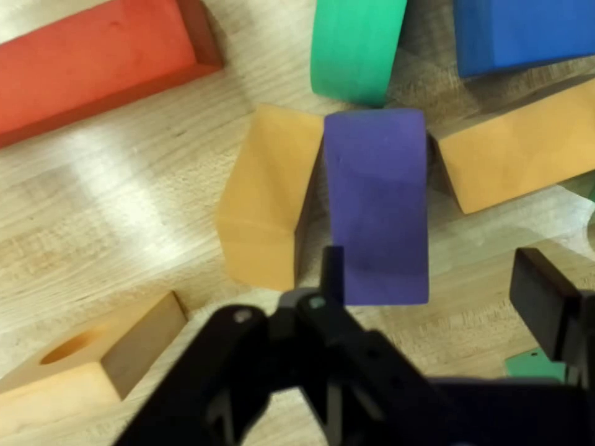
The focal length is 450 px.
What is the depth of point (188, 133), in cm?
25.1
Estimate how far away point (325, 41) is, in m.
0.20
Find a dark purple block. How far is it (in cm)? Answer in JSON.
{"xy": [380, 210], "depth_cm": 18.3}
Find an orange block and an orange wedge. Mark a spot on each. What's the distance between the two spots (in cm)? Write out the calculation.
Orange block: pixel (535, 145), depth ≈ 20.1 cm
Orange wedge: pixel (268, 198), depth ≈ 21.6 cm
Difference in the image plane ≈ 12.3 cm
Depth difference = 21.6 - 20.1 = 1.5 cm
Straight-line distance = sqrt(difference in the image plane^2 + depth difference^2) = sqrt(12.3^2 + 1.5^2) = 12.4 cm
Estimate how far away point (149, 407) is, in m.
0.08
